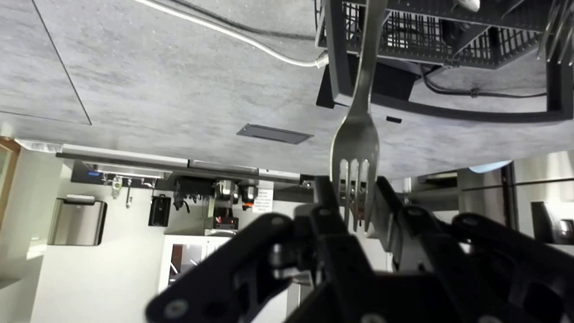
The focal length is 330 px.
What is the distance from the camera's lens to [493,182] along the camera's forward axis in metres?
3.071

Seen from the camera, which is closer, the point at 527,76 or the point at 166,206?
the point at 527,76

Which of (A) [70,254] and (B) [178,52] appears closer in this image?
(B) [178,52]

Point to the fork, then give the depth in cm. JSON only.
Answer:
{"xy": [357, 134], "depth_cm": 16.1}

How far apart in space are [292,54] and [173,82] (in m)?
0.306

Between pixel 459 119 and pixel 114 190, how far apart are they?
3.500 m

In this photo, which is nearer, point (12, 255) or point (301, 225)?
point (301, 225)

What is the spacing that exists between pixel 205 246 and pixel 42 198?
154.4 centimetres

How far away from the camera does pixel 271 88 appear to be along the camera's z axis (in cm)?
78.1

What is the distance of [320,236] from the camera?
0.107 m

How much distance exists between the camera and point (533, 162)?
2774mm

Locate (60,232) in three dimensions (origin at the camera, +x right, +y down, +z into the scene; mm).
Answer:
(-2059, 631, 2966)

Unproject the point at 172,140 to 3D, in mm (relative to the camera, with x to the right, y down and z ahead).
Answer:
(-470, -86, 1327)

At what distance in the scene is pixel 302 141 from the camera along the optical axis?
1.264 meters

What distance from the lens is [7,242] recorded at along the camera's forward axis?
287.7 cm

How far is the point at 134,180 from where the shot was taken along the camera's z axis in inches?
120.82

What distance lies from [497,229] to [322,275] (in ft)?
0.214

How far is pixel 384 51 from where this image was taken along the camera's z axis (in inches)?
15.19
